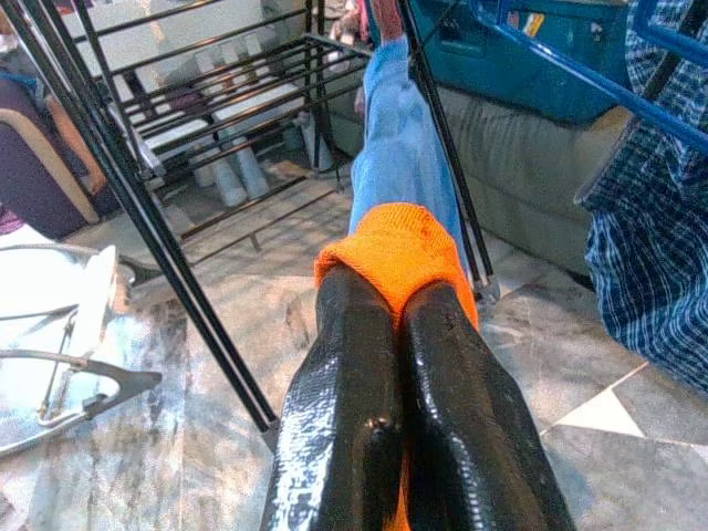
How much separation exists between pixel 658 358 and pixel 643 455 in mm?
383

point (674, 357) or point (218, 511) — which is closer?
point (674, 357)

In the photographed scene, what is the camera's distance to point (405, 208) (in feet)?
0.316

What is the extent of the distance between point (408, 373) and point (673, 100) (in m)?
0.464

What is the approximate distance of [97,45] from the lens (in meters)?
0.427

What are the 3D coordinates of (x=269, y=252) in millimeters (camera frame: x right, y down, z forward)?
(-244, -32, 1248)

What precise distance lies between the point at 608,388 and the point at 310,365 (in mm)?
955

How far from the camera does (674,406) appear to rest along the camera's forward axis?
2.674 feet

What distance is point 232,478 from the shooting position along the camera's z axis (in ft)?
2.723

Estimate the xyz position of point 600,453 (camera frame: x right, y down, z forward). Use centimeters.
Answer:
(42.5, 33.1, 77.6)

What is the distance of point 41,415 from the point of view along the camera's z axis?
967mm

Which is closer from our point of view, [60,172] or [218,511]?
[218,511]

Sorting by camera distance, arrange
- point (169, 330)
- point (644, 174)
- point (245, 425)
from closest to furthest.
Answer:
point (644, 174)
point (245, 425)
point (169, 330)

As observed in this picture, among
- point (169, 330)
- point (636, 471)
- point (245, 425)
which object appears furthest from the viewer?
point (169, 330)

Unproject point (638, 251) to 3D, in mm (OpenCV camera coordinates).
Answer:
(306, -14, 482)

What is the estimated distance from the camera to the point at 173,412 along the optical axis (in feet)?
3.107

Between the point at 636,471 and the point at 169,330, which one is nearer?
the point at 636,471

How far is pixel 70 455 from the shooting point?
909 millimetres

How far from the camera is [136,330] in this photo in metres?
1.125

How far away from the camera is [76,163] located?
1358mm

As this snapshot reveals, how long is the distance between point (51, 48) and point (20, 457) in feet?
2.704

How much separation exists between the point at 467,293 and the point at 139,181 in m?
0.637

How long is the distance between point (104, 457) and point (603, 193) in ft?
3.262
